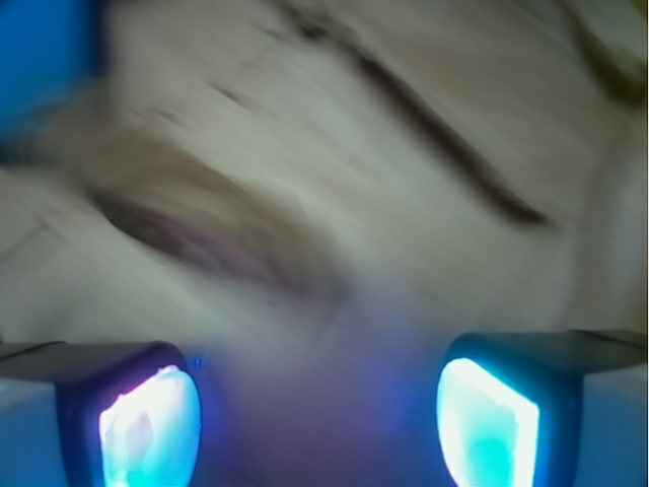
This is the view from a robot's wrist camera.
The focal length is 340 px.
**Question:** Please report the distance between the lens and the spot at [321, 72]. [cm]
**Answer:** 10.1

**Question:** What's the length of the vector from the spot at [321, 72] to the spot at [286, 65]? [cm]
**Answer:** 1.1

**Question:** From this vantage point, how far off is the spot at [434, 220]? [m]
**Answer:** 0.096

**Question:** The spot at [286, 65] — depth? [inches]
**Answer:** 4.0

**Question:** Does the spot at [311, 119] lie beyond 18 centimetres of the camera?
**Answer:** Nope.

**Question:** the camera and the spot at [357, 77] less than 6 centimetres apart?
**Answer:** Nope.

